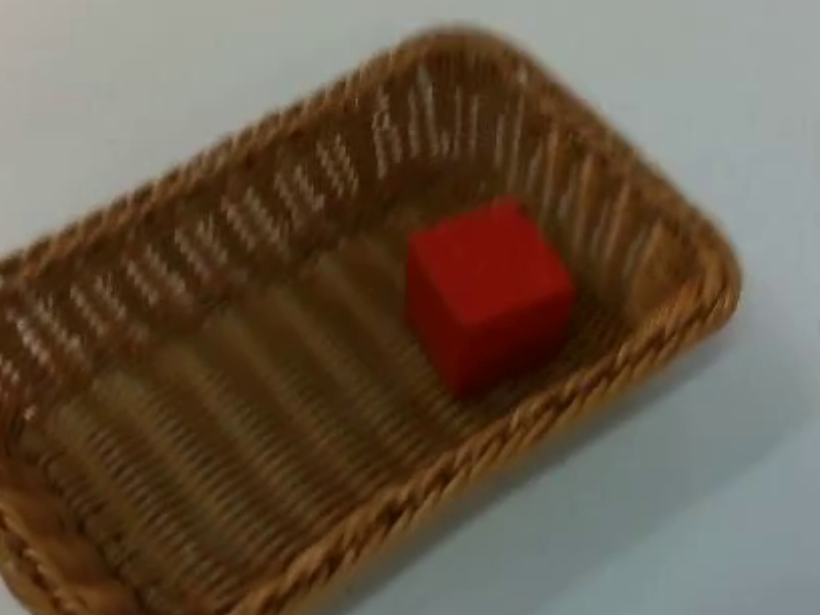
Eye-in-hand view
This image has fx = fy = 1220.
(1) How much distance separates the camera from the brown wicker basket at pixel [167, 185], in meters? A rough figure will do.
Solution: About 0.50 meters from the camera.
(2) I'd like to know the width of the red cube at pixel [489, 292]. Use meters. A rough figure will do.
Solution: Close to 0.07 meters.
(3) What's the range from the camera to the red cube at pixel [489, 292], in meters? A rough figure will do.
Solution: I'd estimate 0.47 meters.
